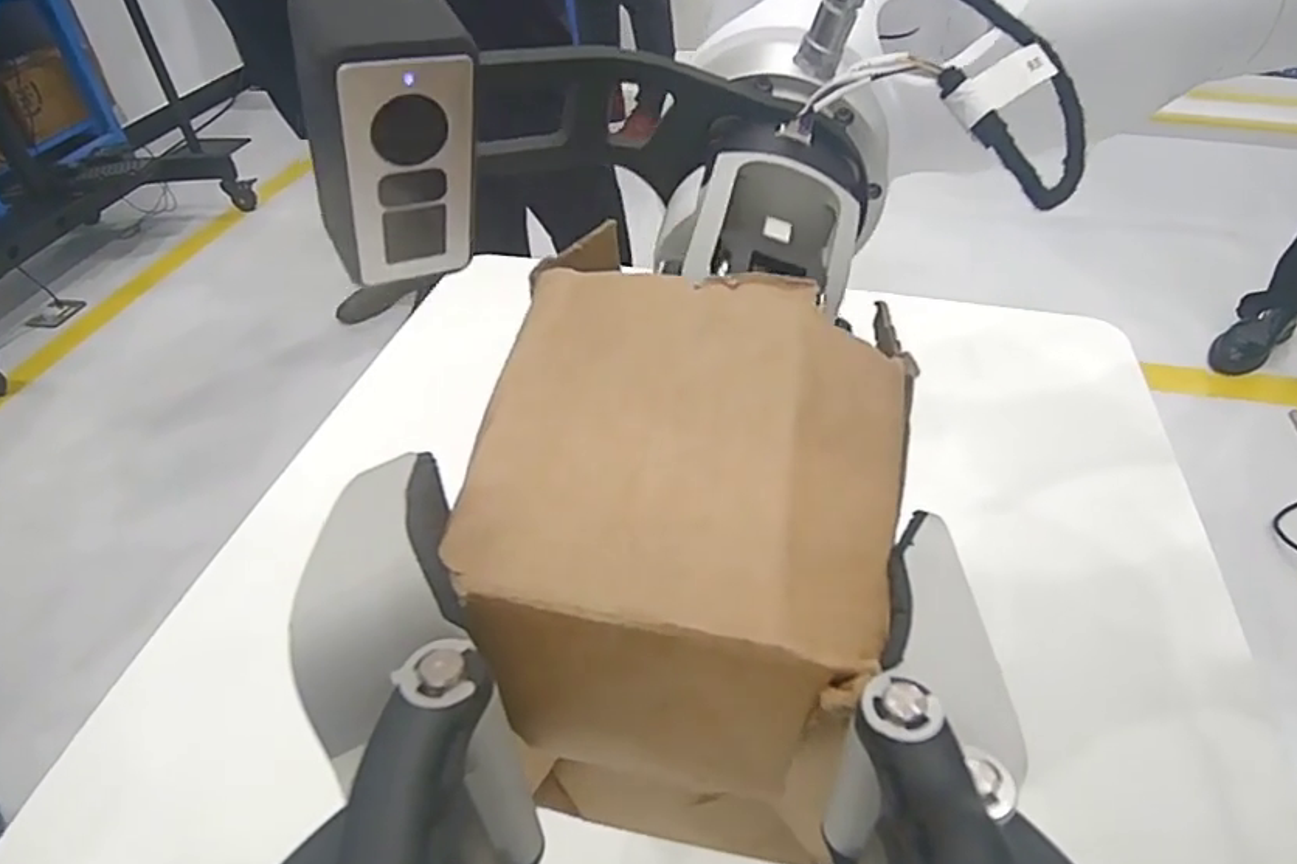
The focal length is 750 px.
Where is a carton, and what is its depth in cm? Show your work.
Position in the image: (677, 529)
Edges: (457, 500), (888, 593)
Size in pixels = √((888 - 457)² + (593 - 500)²) = 441 px
Actual size ≈ 6.6 cm
Depth = focal length × actual size / size in pixels = 750 × 6.6 / 441 = 11.2 cm
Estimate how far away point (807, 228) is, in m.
0.177
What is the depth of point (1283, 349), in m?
1.563
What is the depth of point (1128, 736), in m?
0.364
